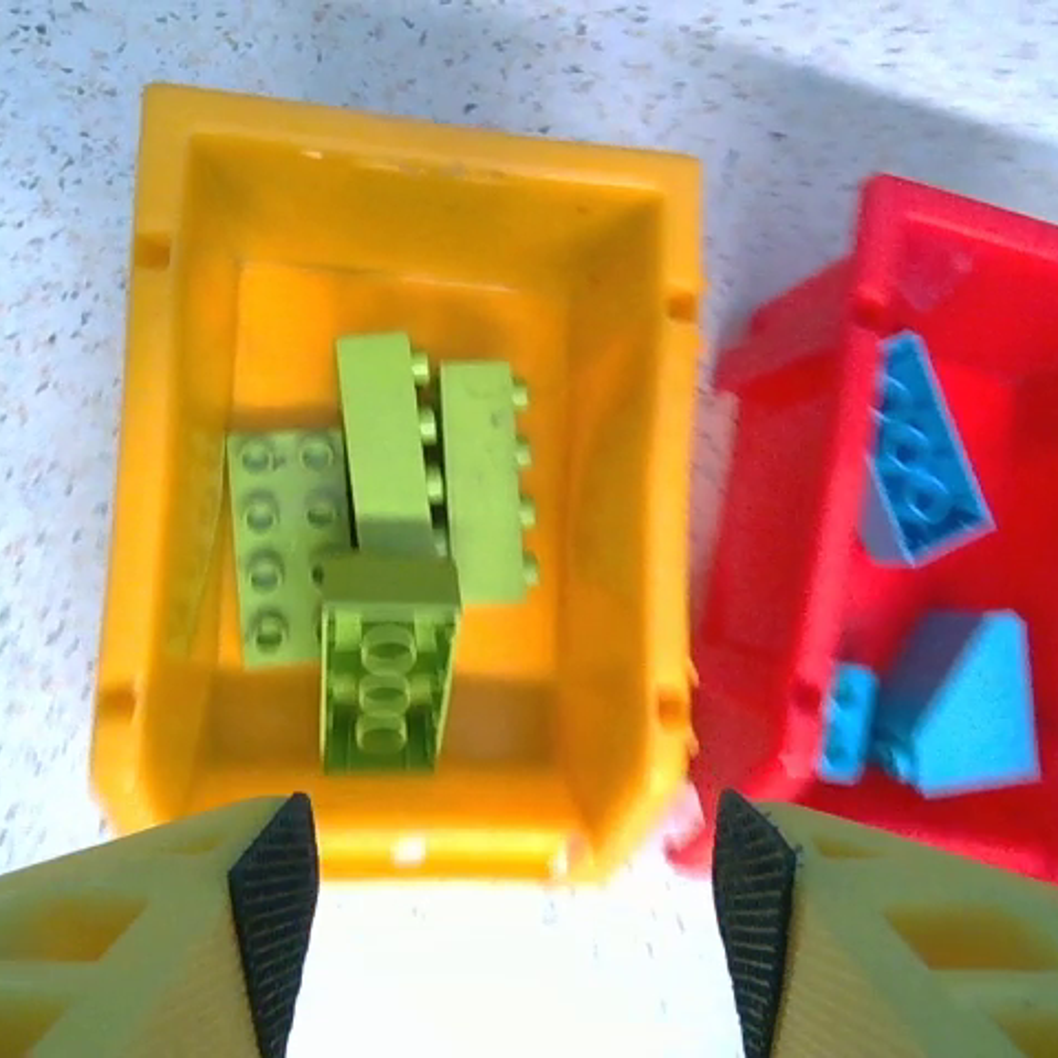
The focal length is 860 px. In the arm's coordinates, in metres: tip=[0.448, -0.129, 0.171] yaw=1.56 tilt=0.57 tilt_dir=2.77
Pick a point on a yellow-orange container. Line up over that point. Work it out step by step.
Yellow-orange container: at (155, 441)
Going straight down, the gripper lands at: (410, 691)
Error right in the image ≈ -0.054 m
Error up in the image ≈ 0.055 m
Image right, in the arm's axes = (cos(yaw), sin(yaw)) = (cos(1.56), sin(1.56)) = (0.011, 1.000)
Image up, in the arm's axes = (-sin(yaw), cos(yaw)) = (-1.000, 0.011)
Move = error right × image right + error up × image up = -0.054 × (0.011, 1.000) + 0.055 × (-1.000, 0.011) = (-0.056, -0.053) m
New position = tip + move = (0.448, -0.129) + (-0.056, -0.053) = (0.392, -0.182) m
Distance to move = √((-0.056)² + (-0.053)²) = 0.077 m
Lined up to begin with (within 0.02 m)? 0.077 ≥ 0.02, so no
